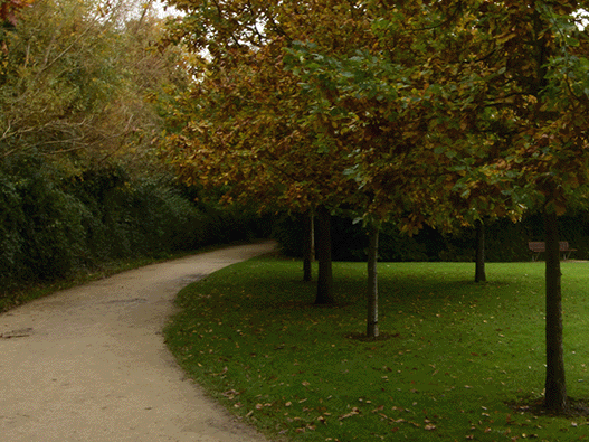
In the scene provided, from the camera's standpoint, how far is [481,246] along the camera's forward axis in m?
20.9

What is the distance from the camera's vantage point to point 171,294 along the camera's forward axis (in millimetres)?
19494

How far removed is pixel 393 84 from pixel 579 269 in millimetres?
18263

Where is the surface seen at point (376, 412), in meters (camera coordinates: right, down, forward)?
(0.76, 1.71, 8.50)

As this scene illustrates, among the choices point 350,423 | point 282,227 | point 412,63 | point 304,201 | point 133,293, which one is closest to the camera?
point 350,423

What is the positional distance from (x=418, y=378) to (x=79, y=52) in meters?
13.3

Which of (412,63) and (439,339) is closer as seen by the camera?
(412,63)

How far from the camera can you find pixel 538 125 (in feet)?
24.0

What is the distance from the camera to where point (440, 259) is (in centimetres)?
2899

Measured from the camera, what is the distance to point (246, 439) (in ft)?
25.6

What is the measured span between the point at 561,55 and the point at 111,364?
6.87 m

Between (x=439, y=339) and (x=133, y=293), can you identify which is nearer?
(x=439, y=339)

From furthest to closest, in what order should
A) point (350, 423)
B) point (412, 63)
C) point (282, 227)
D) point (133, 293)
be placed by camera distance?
point (282, 227), point (133, 293), point (412, 63), point (350, 423)

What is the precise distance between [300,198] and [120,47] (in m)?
10.5

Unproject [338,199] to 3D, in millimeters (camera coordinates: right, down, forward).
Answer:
(658, -295, 13283)

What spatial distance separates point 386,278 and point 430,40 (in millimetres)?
13676

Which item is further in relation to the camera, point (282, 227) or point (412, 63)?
point (282, 227)

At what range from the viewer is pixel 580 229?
102ft

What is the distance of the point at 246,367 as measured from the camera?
11066 millimetres

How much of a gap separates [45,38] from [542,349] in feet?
42.8

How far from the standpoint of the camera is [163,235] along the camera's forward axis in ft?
108

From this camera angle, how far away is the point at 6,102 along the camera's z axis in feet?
66.2

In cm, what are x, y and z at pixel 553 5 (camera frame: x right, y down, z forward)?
(205, -169, 726)
